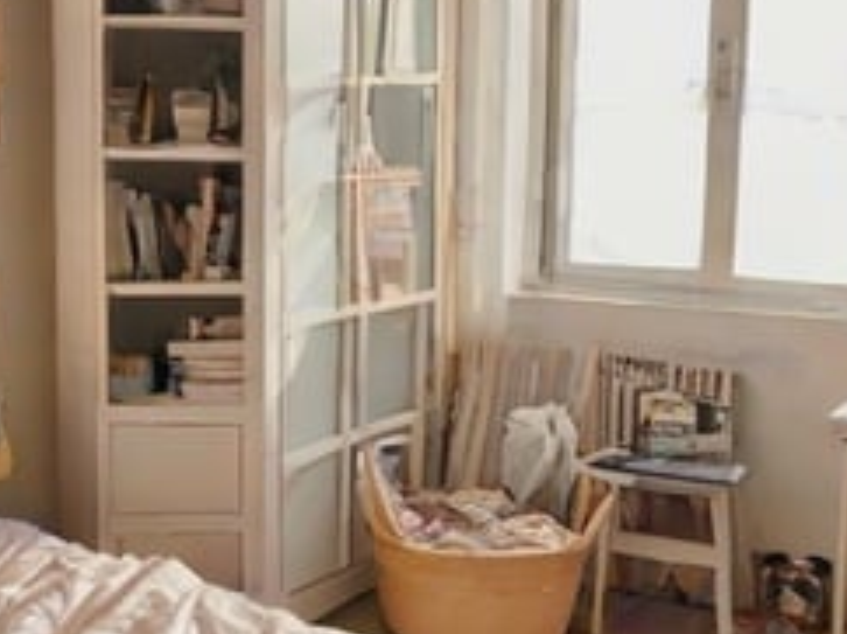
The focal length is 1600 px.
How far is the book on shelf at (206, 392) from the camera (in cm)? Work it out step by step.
Endpoints: (177, 392), (243, 392)
True span ≈ 15.6 cm
Span in the image = 243 − 177 = 66 px
Depth = focal length × true span / span in the image = 1600 × 15.6 / 66 = 378.2 cm
